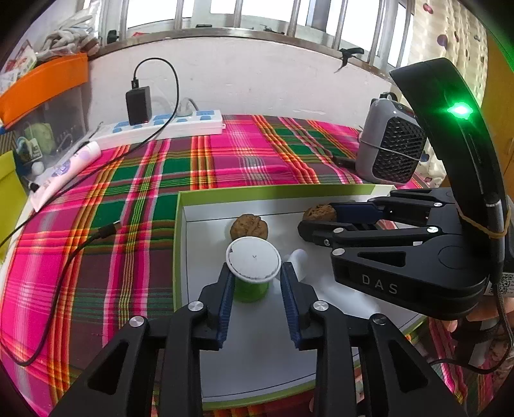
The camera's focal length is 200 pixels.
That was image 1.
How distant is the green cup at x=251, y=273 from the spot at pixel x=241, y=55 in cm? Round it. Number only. 47
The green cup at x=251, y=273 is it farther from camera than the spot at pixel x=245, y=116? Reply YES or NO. NO
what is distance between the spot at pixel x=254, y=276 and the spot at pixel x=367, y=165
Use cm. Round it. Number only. 23
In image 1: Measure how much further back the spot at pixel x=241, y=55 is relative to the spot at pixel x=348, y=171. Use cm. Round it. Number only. 7
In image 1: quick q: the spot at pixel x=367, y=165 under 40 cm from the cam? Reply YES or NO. YES
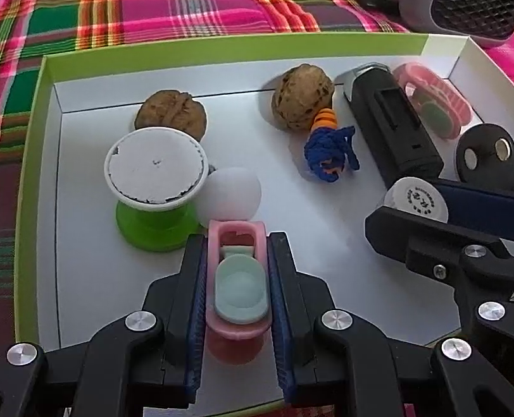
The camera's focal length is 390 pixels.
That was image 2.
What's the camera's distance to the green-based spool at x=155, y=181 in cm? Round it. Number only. 11
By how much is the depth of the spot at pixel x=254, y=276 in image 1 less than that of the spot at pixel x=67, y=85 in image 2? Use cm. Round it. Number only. 5
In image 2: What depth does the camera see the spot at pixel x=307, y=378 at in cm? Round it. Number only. 7
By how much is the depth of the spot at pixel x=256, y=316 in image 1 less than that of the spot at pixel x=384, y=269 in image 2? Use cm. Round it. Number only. 3
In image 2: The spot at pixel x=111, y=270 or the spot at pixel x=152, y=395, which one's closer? spot at pixel x=152, y=395
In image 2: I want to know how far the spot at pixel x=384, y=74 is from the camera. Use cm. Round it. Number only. 18
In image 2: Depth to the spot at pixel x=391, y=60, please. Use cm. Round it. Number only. 19
